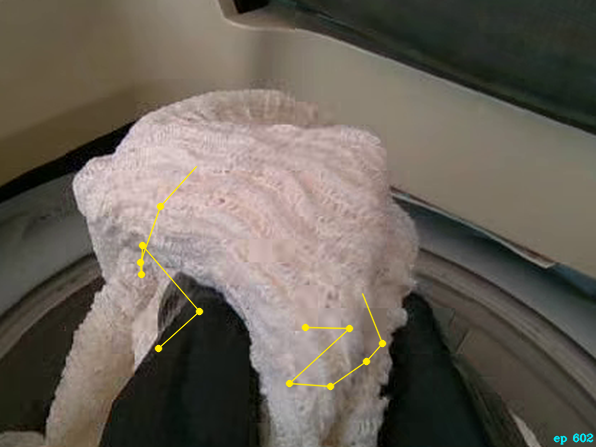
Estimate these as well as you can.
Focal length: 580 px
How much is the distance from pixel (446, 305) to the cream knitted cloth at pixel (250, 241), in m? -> 0.337
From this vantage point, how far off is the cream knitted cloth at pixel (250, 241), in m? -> 0.066
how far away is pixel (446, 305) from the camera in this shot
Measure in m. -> 0.383
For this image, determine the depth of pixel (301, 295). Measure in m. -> 0.061
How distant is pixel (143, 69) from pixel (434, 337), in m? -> 0.268
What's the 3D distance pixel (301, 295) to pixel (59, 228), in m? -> 0.268
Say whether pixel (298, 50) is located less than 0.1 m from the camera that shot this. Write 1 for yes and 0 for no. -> 0
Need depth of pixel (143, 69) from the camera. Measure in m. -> 0.299
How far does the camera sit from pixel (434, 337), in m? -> 0.067
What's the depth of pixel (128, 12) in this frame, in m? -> 0.283
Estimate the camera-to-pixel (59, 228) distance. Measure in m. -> 0.298
